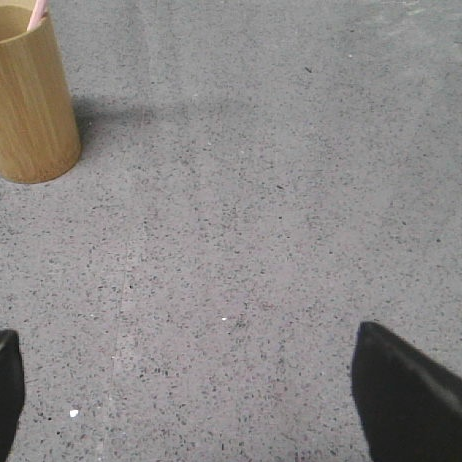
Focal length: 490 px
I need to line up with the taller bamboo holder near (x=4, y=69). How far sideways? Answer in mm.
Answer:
127 millimetres left
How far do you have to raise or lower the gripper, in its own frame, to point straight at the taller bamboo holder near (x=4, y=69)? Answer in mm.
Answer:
54 millimetres up
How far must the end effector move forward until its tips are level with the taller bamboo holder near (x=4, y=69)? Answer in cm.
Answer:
24.9 centimetres
